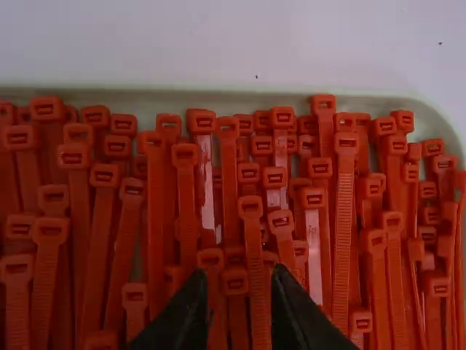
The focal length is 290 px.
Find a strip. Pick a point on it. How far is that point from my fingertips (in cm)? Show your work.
Where the fingertips would meet: at (240, 281), depth ≈ 9.5 cm
Strip: at (104, 178), depth ≈ 9.6 cm
Ahead = object depth - fingertip depth = 9.6 - 9.5 = 0.1 cm
Right of the fingertips ≈ -4.6 cm
Down from the fingertips ≈ -3.4 cm
Straight-line distance = √(ahead² + right² + down²) = √(0.1² + (-4.6)² + (-3.4)²) = 5.7 cm
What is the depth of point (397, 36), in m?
0.148
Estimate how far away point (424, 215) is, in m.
0.128
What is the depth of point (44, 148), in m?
0.096
